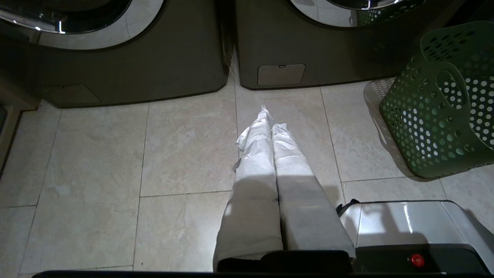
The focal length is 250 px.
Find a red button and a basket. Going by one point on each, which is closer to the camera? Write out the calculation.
Red button: pixel (417, 260), depth ≈ 52.1 cm
Basket: pixel (436, 112), depth ≈ 66.1 cm
Compare the depths: 52.1 < 66.1
Closer to the camera: red button
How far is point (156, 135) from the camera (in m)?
0.94
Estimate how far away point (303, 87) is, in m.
1.01
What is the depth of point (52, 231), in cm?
81.4
